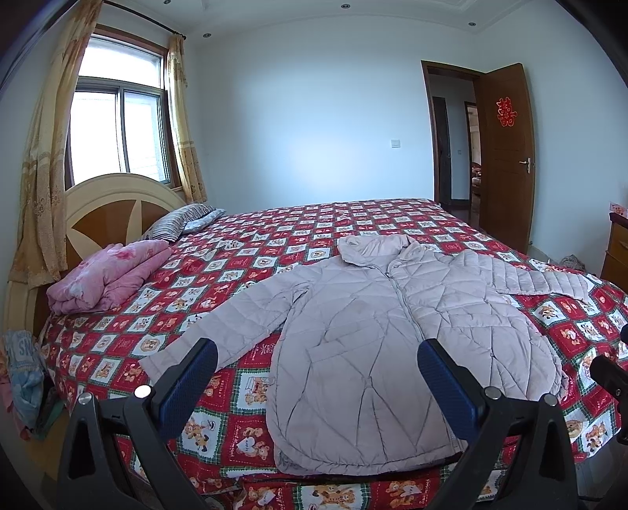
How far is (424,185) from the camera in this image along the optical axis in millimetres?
2386

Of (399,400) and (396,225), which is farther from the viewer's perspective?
(396,225)

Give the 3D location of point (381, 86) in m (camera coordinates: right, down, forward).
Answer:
(0.687, -1.956, 1.946)

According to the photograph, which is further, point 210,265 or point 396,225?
point 396,225

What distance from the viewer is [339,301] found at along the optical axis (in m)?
0.500

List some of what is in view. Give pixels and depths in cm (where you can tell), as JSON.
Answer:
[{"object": "folded pink quilt", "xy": [106, 274]}, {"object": "headboard", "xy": [114, 203], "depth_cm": 106.2}]

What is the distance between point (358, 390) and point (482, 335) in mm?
240

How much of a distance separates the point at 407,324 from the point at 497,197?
2.816m

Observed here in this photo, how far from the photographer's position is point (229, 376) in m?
0.382

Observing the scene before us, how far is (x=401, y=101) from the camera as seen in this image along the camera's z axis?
2.004 meters

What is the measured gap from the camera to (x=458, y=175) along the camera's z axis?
3.701 m

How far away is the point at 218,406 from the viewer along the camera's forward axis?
32.7 cm

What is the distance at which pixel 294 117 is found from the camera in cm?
216.2

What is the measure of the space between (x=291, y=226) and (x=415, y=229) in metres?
0.597

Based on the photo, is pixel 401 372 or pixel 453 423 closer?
pixel 453 423

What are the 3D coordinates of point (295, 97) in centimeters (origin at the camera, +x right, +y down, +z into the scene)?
(-22.6, -181.2, 206.1)

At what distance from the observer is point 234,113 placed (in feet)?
6.984

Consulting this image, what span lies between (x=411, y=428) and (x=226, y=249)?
957 mm
